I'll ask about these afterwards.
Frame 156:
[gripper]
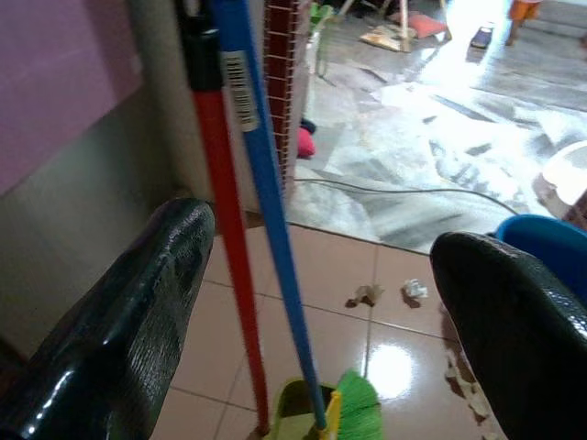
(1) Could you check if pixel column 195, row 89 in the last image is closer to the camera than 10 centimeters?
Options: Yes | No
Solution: No
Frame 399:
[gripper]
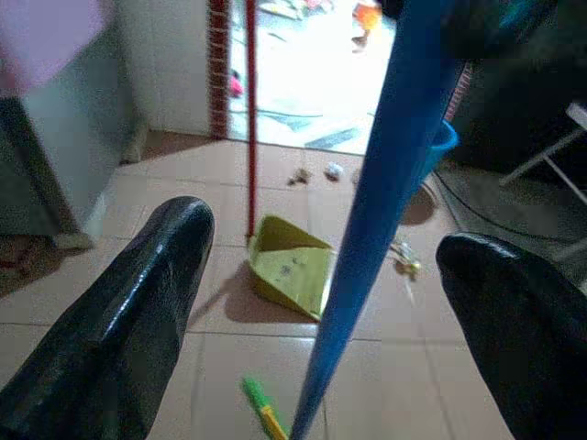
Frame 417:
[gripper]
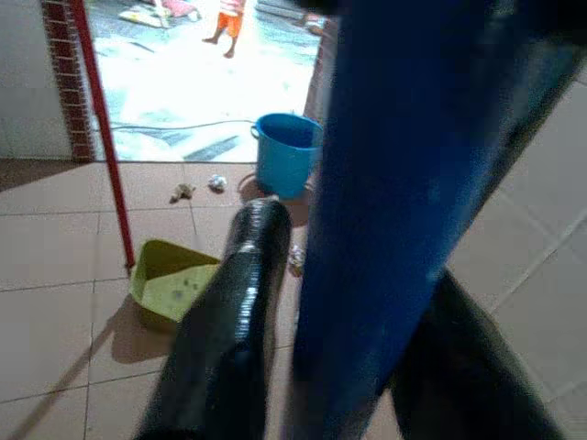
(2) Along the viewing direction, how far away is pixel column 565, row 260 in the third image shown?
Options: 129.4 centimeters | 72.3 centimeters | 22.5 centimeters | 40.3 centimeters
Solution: 72.3 centimeters
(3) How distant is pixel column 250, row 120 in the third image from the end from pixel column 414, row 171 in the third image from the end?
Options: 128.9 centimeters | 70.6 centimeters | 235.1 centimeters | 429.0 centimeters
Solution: 128.9 centimeters
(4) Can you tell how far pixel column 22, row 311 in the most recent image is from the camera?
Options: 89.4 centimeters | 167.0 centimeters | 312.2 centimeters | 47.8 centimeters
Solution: 89.4 centimeters
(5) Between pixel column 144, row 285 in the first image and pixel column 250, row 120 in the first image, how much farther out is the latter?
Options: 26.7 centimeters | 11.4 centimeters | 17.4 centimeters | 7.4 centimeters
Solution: 17.4 centimeters
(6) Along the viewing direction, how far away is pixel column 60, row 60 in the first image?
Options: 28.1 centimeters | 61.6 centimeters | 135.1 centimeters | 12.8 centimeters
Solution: 61.6 centimeters
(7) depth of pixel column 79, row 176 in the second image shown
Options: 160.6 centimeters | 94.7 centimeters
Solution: 94.7 centimeters
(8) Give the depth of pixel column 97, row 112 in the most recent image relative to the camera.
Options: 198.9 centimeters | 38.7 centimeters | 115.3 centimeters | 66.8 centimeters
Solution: 66.8 centimeters
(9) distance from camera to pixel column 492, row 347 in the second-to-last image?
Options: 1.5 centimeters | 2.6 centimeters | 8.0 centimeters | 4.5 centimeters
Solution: 8.0 centimeters
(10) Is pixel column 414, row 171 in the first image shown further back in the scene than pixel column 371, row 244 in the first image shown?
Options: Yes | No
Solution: Yes
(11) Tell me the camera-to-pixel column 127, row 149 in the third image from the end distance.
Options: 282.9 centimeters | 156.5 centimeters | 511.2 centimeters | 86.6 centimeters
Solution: 86.6 centimeters
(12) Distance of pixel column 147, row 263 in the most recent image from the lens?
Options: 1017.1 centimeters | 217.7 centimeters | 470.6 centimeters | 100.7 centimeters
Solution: 100.7 centimeters
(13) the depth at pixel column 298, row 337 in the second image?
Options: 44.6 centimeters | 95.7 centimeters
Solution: 95.7 centimeters
